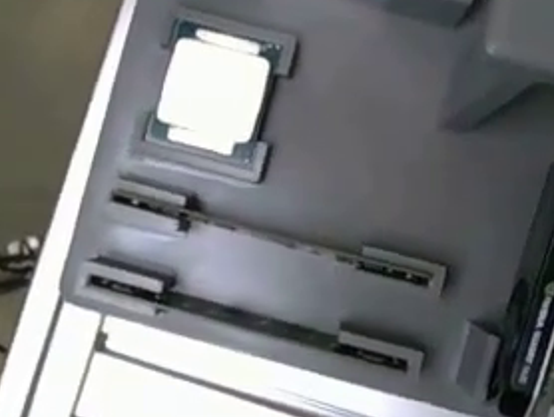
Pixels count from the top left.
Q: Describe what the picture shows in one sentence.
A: A grey tray holds a processor chip with a shiny metal top in a raised holder, with two thin boards standing on edge in slotted holders below it.
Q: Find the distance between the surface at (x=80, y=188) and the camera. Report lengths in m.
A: 0.354
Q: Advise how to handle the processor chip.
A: Hold it gently by its edges
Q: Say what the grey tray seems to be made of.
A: Plastic
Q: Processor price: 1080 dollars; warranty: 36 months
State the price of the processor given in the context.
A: 1080 dollars
